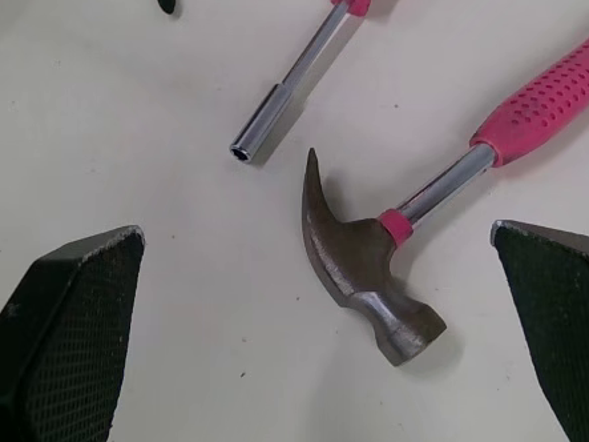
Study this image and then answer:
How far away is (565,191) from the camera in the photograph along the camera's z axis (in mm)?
191

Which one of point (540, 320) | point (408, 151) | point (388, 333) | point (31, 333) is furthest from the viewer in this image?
point (408, 151)

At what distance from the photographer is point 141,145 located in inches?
7.71

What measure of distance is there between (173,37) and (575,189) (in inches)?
6.65

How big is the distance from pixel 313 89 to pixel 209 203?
2.45 inches

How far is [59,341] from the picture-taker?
0.064 meters

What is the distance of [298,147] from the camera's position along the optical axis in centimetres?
19.7

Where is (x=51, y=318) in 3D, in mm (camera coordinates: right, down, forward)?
(-30, 12, 63)

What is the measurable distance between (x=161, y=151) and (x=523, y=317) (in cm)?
14.3

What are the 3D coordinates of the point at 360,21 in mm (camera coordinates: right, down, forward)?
(28, -85, 221)

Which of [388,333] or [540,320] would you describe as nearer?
[540,320]

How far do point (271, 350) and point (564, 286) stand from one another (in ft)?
0.346

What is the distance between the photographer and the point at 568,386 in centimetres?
8.1

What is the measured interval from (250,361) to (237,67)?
0.117 m

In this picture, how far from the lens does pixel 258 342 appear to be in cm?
17.0

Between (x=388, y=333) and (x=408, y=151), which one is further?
(x=408, y=151)

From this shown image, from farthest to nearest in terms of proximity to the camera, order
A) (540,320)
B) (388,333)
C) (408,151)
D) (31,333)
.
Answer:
(408,151)
(388,333)
(540,320)
(31,333)

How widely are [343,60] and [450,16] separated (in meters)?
0.054

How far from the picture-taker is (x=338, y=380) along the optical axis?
166mm

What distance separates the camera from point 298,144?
0.647ft

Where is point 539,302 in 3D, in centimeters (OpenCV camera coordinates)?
(4.1, 1.4, 8.9)

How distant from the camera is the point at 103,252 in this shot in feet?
0.264

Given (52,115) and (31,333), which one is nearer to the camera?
(31,333)
